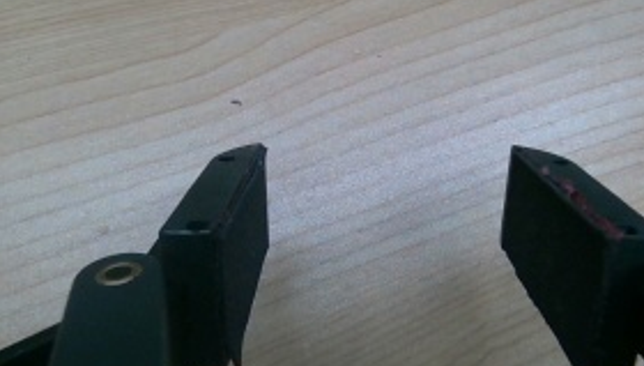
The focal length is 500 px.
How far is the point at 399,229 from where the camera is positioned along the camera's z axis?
0.123m

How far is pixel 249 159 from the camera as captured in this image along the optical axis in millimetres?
94

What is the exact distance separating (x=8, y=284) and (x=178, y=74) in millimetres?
67

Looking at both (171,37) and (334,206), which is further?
(171,37)

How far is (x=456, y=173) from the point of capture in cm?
12.9

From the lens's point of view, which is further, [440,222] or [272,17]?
[272,17]

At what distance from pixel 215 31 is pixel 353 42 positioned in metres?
0.041

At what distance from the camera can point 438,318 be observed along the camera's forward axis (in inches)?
4.49

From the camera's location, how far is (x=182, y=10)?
0.152 m

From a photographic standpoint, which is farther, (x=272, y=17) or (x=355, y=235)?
(x=272, y=17)

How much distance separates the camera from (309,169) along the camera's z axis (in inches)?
5.10

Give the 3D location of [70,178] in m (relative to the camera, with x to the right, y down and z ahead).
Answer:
(-0.064, -0.001, 0.128)

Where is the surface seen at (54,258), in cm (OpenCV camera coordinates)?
(-6.3, 1.8, 12.0)

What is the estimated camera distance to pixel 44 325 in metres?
0.114

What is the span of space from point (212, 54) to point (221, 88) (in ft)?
0.041

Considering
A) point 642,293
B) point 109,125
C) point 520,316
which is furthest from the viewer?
point 109,125

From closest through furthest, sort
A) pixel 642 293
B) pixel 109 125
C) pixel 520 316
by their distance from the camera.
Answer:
pixel 642 293
pixel 520 316
pixel 109 125

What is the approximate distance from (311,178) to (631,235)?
0.076 m

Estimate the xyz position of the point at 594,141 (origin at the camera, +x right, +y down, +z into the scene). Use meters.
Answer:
(0.074, -0.011, 0.132)

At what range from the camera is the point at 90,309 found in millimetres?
62

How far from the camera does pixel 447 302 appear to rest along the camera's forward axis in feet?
0.378

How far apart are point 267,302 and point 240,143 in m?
0.042

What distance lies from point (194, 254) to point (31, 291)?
68 millimetres
